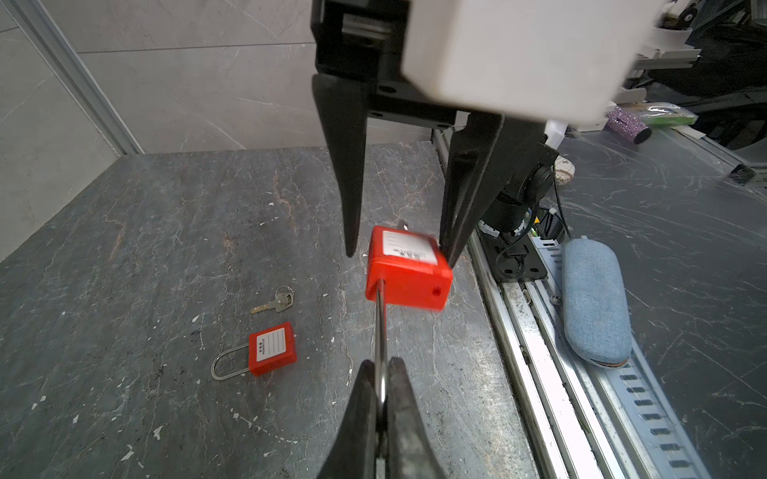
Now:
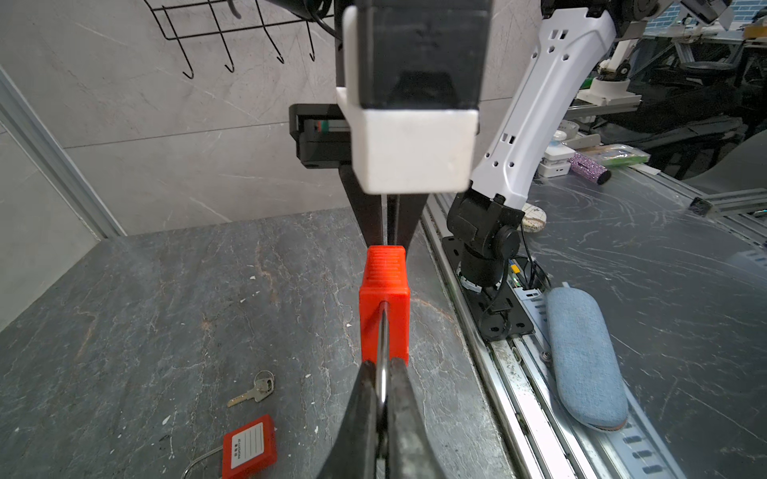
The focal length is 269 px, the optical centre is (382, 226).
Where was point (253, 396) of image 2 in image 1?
[274, 307]
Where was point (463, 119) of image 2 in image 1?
moved
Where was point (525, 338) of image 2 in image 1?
[537, 282]
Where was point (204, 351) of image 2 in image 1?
[227, 265]
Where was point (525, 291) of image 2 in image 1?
[542, 240]
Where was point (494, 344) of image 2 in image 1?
[506, 285]
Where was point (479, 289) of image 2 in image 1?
[497, 233]
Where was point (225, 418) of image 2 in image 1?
[248, 322]
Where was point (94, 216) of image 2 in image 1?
[112, 131]
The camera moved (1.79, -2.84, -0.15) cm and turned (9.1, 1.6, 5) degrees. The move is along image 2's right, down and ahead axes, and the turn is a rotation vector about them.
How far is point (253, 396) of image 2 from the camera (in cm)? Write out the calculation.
In image 1: (274, 307)
Lens distortion: small, but non-square pixels can throw off triangulation
Depth ≈ 32.1 cm
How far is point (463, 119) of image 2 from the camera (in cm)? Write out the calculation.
In image 1: it moved, so can't triangulate
Depth ≈ 6.6 cm
